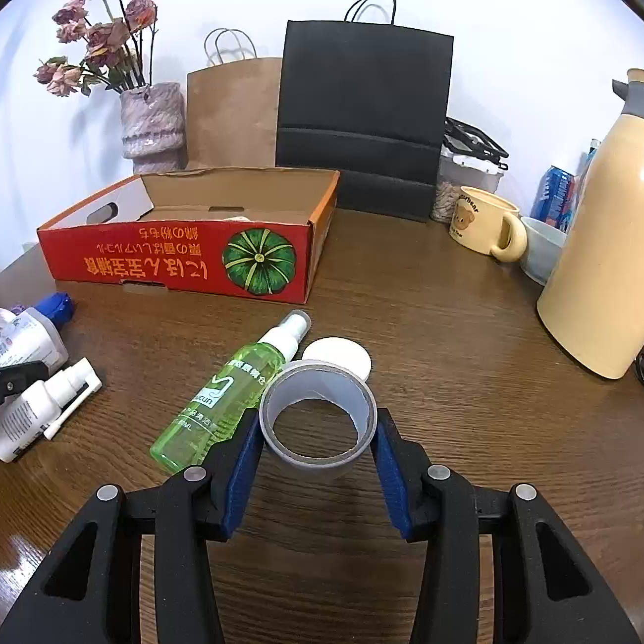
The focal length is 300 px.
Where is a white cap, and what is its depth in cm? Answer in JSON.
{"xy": [339, 351], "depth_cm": 18.3}
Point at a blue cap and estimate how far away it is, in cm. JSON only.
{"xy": [58, 307], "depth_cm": 20.2}
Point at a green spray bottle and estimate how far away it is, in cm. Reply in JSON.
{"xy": [209, 419], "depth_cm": 12.8}
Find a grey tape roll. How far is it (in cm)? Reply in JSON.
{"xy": [305, 379], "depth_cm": 12.1}
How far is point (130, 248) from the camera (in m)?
0.22
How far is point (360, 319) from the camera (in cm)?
23.6
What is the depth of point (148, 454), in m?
0.14
